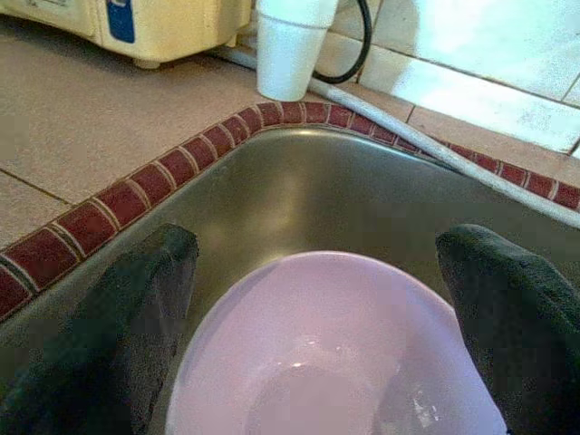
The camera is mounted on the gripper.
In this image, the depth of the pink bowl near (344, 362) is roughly 16.6cm.
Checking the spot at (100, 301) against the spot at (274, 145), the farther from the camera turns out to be the spot at (274, 145).
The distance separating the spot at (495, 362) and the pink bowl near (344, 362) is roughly 9.9cm.
